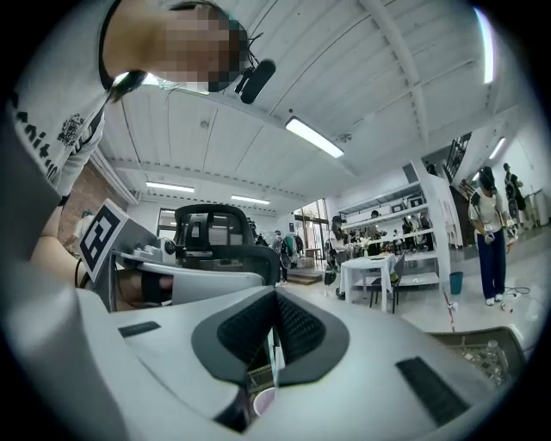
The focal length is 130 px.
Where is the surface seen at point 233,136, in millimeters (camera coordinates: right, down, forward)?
(-652, -1309, 1778)

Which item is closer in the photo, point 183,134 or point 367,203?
point 183,134

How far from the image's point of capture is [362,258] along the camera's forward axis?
1.50m

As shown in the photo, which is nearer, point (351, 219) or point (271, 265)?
point (271, 265)

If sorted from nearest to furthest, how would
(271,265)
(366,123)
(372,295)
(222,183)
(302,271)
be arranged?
1. (271,265)
2. (372,295)
3. (366,123)
4. (222,183)
5. (302,271)

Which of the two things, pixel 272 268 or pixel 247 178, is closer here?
pixel 272 268

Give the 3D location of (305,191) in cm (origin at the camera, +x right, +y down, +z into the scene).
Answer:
(89.4, -85.5, 379.6)

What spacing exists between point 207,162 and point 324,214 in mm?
4363

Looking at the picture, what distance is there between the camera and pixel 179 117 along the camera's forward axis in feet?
4.13

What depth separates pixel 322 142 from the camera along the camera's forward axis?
1575 mm

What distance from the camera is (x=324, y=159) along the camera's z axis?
2426 mm

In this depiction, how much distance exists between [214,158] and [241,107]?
49.97 inches

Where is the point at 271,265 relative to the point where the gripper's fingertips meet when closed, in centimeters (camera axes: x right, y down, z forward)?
(-0.5, 9.5, 30.2)

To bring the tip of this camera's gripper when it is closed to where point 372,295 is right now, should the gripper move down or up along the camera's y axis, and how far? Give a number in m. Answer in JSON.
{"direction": "down", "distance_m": 0.897}

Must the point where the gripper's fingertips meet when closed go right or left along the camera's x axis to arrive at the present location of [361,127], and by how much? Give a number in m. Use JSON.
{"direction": "right", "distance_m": 1.394}

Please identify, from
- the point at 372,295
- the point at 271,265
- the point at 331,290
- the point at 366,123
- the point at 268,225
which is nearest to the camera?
the point at 271,265

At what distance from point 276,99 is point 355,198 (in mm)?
5159

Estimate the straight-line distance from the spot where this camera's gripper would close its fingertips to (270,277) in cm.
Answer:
33.3

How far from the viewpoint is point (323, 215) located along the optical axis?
498.2 centimetres

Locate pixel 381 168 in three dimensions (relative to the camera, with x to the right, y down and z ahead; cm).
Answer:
(240.2, -116.9, 233.6)

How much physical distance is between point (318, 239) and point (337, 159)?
3.46 metres

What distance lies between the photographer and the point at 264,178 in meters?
3.02

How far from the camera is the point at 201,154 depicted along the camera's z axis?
2051mm

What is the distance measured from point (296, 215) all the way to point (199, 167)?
12.253 ft

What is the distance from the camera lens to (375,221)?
2025 mm

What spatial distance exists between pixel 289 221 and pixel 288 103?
410.2 centimetres

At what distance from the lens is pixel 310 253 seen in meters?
4.93
